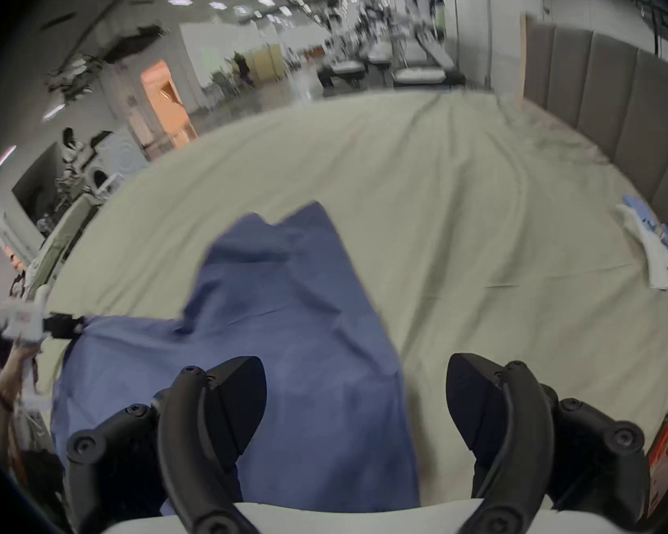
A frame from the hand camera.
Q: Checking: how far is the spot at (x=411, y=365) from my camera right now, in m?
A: 0.15 m
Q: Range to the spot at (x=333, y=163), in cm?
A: 33 cm
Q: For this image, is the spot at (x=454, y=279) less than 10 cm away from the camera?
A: No
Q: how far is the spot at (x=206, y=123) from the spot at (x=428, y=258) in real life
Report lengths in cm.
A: 566 cm
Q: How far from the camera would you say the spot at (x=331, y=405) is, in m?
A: 0.14 m
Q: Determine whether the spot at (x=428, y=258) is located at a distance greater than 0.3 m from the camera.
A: No
